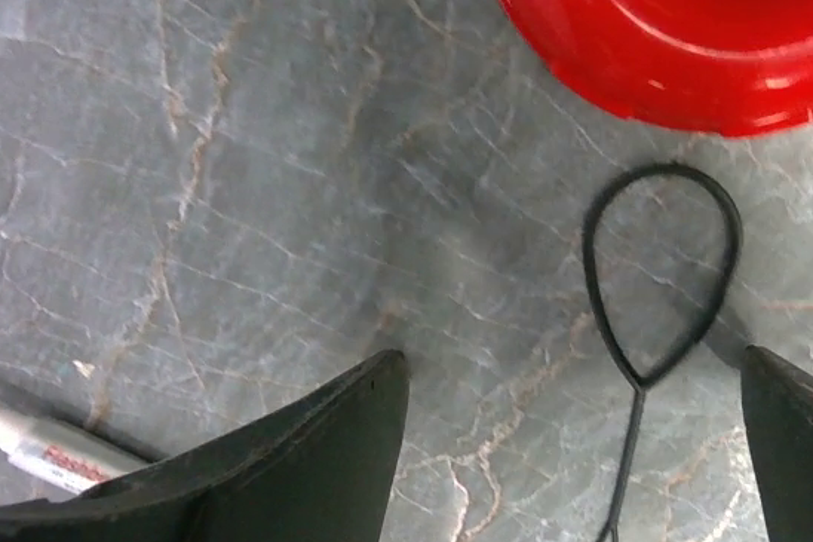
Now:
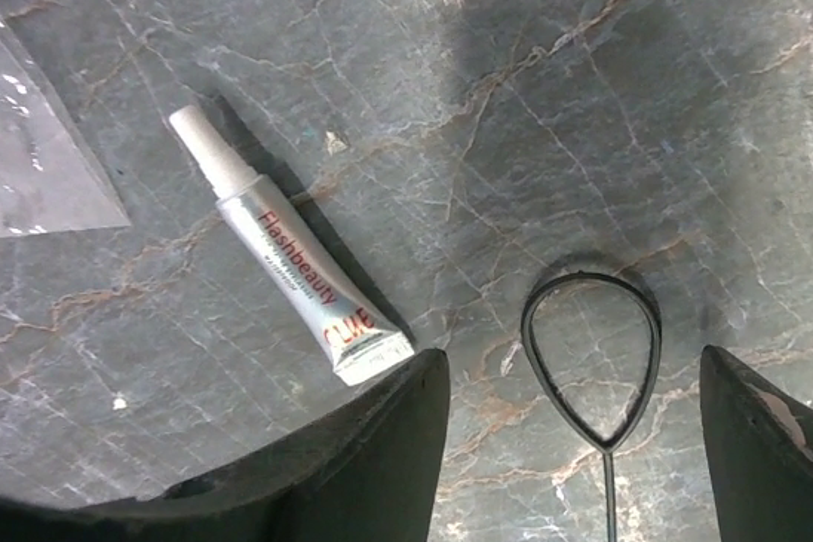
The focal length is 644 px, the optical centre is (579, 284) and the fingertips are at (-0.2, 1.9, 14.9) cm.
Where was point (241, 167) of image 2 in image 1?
[18, 419]
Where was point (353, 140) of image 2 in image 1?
[95, 358]
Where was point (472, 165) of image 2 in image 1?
[190, 335]
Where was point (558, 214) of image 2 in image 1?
[279, 341]
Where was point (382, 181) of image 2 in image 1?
[137, 380]
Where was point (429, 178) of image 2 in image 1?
[168, 361]
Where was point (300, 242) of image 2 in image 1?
[95, 460]
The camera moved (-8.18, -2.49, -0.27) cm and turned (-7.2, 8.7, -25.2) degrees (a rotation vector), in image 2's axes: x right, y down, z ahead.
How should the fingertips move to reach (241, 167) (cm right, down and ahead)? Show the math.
Match in image 1: (18, 419)
Lens distortion: small
Without the rotation = (18, 419) rotated by (7.2, -8.7, 25.2) degrees = (-171, 37)
Disparity in x = -171 - 241 = -412 px
Pixels from centre = -171 - 579 = -750 px
Depth = (focal length * move right - pixels from centre * move ahead) / disparity = (644 * (-8.18) - (-750) * (-0.27)) / (-412) = (-5267.92 - 202.5) / (-412) = -5470.42 / (-412) = 13.3 cm
Right of the camera = (x - centre x) * depth / focal length = (241 - 579) * 13.3 / 644 = -7.0 cm
Down from the camera = (y - centre y) * depth / focal length = (167 - 284) * 13.3 / 644 = -2.4 cm
Offset = (right, down, depth) - fingertips = (-7.0, -2.4, 13.3) - (-0.2, 1.9, 14.9) = (-6.8, -4.3, -1.6) cm
Is that point where the fingertips would close? no
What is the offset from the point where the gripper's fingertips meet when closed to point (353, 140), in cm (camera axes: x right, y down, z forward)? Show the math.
Match in image 1: (95, 358)
Lens distortion: small
Without the rotation = (95, 358) rotated by (7.2, -8.7, 25.2) degrees = (-50, 14)
Disparity in x = -50 - 353 = -403 px
Pixels from centre = -50 - 579 = -629 px
Depth = (focal length * move right - pixels from centre * move ahead) / disparity = (644 * (-8.18) - (-629) * (-0.27)) / (-403) = (-5267.92 - 169.83) / (-403) = -5437.75 / (-403) = 13.5 cm
Right of the camera = (x - centre x) * depth / focal length = (353 - 579) * 13.5 / 644 = -4.7 cm
Down from the camera = (y - centre y) * depth / focal length = (140 - 284) * 13.5 / 644 = -3.0 cm
Offset = (right, down, depth) - fingertips = (-4.7, -3.0, 13.5) - (-0.2, 1.9, 14.9) = (-4.5, -4.9, -1.4) cm
Is that point where the fingertips would close? no
